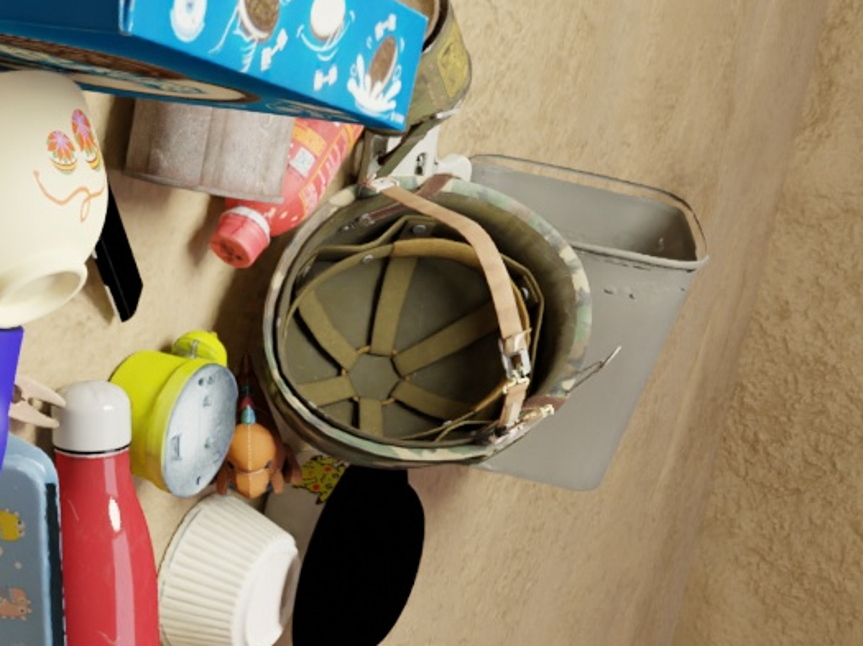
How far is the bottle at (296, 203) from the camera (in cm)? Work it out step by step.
Edge pixels: (346, 123), (224, 263)
Real span across the view ≈ 11.5 cm
Span in pixels = sqrt((346 - 224)^2 + (263 - 123)^2) = 186 px
Focal length ≈ 1510 px
Distance = focal length * real span / span in pixels = 1510 * 11.5 / 186 = 93.4 cm
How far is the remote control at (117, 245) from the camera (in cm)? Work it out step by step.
Edge pixels: (111, 186), (124, 321)
Real span across the view ≈ 7.3 cm
Span in pixels = sqrt((124 - 111)^2 + (321 - 186)^2) = 136 px
Distance = focal length * real span / span in pixels = 1510 * 7.3 / 136 = 81.1 cm
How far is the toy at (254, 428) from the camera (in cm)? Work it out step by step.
Edge pixels: (247, 358), (217, 493)
Real span across the view ≈ 9.0 cm
Span in pixels = sqrt((247 - 217)^2 + (493 - 358)^2) = 138 px
Distance = focal length * real span / span in pixels = 1510 * 9.0 / 138 = 98.5 cm
